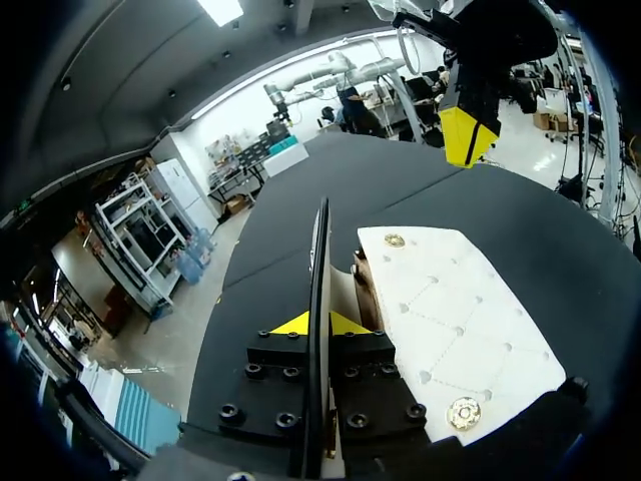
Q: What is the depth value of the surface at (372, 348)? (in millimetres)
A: Somewhere near 76 millimetres.
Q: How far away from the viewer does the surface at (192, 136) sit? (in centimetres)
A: 423.7 centimetres or so.
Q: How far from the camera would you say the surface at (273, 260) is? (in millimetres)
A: I'd say 464 millimetres.
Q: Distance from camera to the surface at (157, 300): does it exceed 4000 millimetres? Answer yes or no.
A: no
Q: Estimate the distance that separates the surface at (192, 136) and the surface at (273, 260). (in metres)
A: Looks like 5.571 metres.
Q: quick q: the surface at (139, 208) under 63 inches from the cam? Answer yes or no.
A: no
